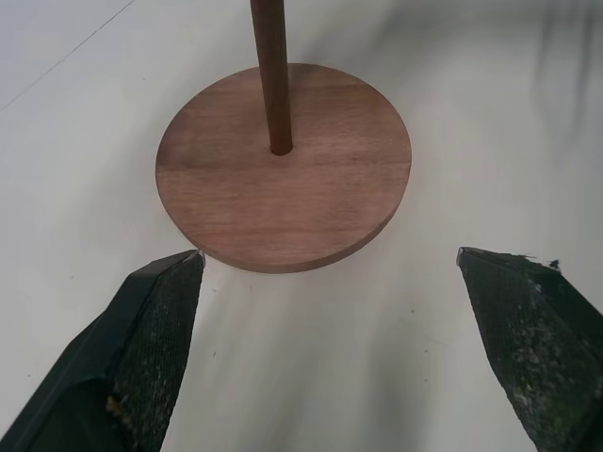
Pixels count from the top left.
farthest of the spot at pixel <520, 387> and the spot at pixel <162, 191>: The spot at pixel <162, 191>
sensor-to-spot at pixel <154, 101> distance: 9.6 inches
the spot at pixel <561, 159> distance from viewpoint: 8.0 inches
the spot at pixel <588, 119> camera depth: 8.4 inches
